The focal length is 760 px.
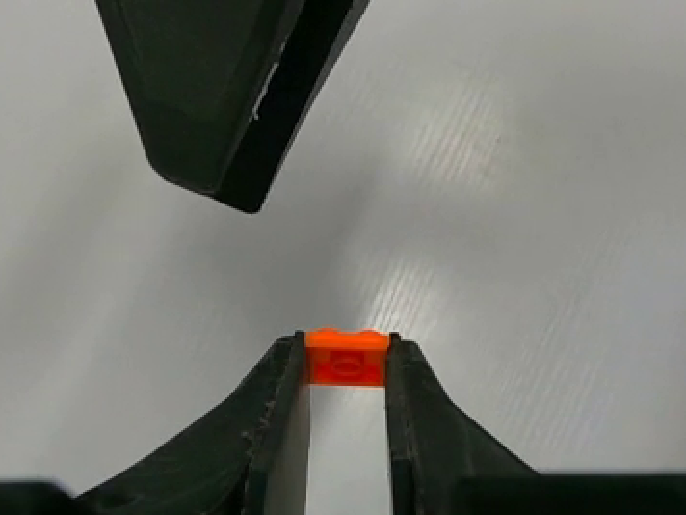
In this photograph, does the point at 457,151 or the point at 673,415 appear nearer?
the point at 673,415

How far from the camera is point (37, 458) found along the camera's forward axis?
371 millimetres

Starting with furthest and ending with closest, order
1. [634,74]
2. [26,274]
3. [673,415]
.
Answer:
1. [634,74]
2. [26,274]
3. [673,415]

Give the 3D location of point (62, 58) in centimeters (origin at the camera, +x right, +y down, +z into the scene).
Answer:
(-15.7, -11.2, 43.2)

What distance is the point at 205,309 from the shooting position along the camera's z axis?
1.281ft

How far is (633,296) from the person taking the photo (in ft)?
1.274

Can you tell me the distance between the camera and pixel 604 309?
387mm

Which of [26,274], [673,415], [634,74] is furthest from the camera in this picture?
[634,74]

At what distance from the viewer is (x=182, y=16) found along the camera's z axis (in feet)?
0.432

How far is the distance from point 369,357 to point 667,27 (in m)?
0.384

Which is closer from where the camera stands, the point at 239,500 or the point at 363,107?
the point at 239,500

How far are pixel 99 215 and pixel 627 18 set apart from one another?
12.60 inches

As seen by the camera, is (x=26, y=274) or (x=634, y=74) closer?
(x=26, y=274)

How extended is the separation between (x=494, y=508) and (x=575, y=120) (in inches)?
16.27

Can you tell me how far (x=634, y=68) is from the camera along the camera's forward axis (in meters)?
0.426

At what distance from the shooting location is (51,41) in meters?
0.436

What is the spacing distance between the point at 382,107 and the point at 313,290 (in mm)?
111

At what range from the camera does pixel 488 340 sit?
15.09 inches

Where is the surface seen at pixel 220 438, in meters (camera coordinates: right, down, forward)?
(-0.015, 0.022, 0.094)

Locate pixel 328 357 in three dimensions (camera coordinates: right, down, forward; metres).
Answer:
(-0.002, 0.018, 0.136)

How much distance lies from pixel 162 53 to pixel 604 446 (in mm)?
313

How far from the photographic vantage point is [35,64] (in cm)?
43.1
